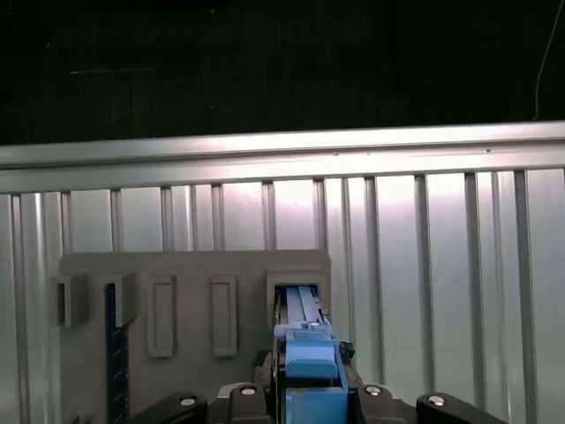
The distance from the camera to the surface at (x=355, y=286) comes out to 0.272 m.
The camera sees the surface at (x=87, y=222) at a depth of 0.268 m.
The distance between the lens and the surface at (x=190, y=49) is 1.022 m.
